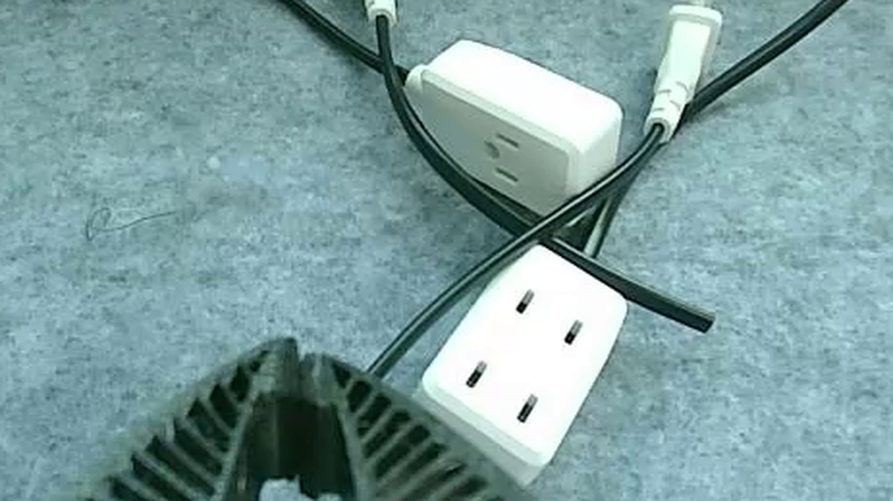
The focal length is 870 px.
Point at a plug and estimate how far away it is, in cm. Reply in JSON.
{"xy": [510, 380], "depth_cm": 17.2}
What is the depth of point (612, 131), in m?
0.201
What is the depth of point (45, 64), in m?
0.244
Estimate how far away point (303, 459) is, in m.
0.120
